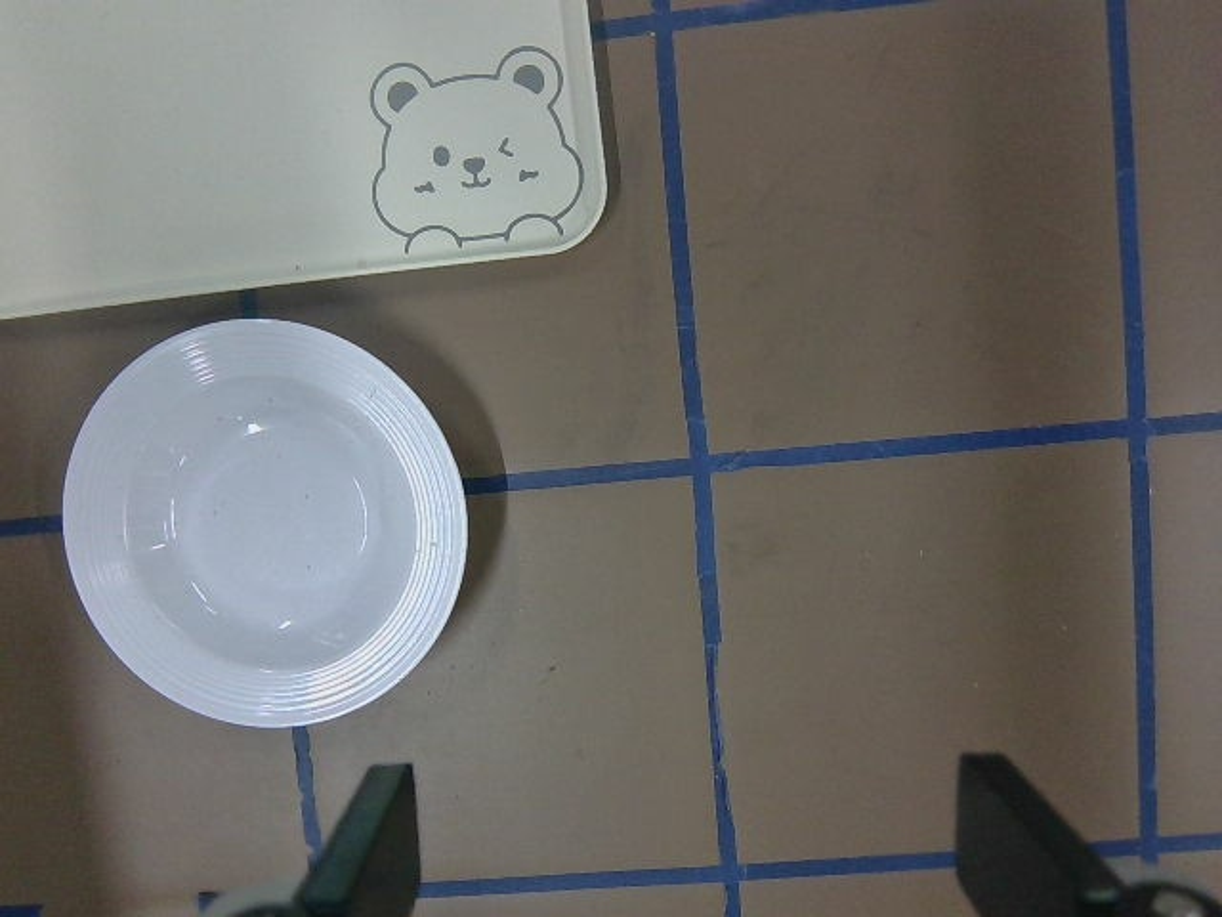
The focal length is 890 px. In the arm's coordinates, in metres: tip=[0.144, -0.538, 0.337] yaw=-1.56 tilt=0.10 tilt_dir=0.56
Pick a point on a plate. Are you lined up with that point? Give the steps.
Plate: at (264, 511)
Spot straight below the gripper: (670, 544)
Gap right in the image ≈ -0.231 m
Gap up in the image ≈ 0.025 m
Image right, in the arm's axes = (cos(yaw), sin(yaw)) = (cos(-1.56), sin(-1.56)) = (0.011, -1.000)
Image up, in the arm's axes = (-sin(yaw), cos(yaw)) = (1.000, 0.011)
Move = gap right * image right + gap up * image up = -0.231 * (0.011, -1.000) + 0.025 * (1.000, 0.011) = (0.022, 0.231) m
Target = tip + move = (0.144, -0.538) + (0.022, 0.231) = (0.166, -0.307) m
Length of the move = sqrt(0.022^2 + 0.231^2) = 0.232 m
Lined up (within 0.02 m)? 0.232 >= 0.02, so no
